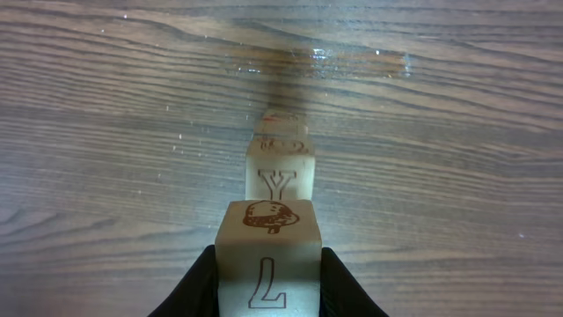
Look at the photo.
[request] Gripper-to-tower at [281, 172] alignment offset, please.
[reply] 1 mm to the right / 13 mm up.
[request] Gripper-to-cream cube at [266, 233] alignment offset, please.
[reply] 3 mm to the left / 16 mm up.
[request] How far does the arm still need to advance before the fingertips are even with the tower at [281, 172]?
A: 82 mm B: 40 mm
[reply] B: 40 mm
